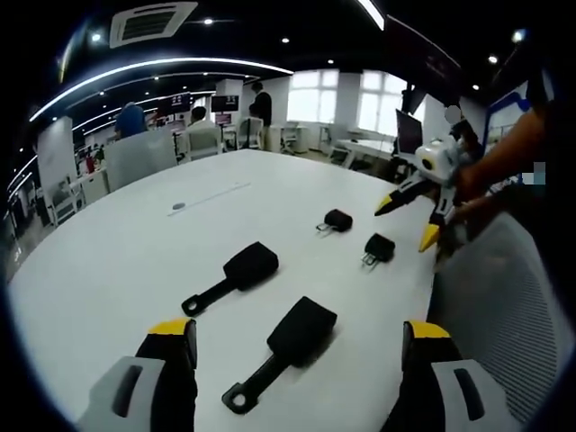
Does the spot at pixel (376,94) or the spot at pixel (272,262) sit farther from the camera?
Options: the spot at pixel (376,94) | the spot at pixel (272,262)
-> the spot at pixel (376,94)
Which is closer: the spot at pixel (330,100), the spot at pixel (445,275)?
Options: the spot at pixel (330,100) | the spot at pixel (445,275)
-> the spot at pixel (445,275)
how far away is the spot at pixel (273,129) from the camera in this shot
Options: 7 ft | 11 ft
-> 11 ft
Give the 3D distance separating the spot at pixel (273,129) and the spot at pixel (445,275).
Options: 9 ft | 13 ft | 6 ft
-> 13 ft
Compute the norm of the vector from the spot at pixel (202,317) to the spot at pixel (293,101).
Options: 18 ft | 30 ft
-> 18 ft
Which one is deeper in the image, the spot at pixel (293,101) or the spot at pixel (202,317)?
Options: the spot at pixel (293,101) | the spot at pixel (202,317)
-> the spot at pixel (293,101)
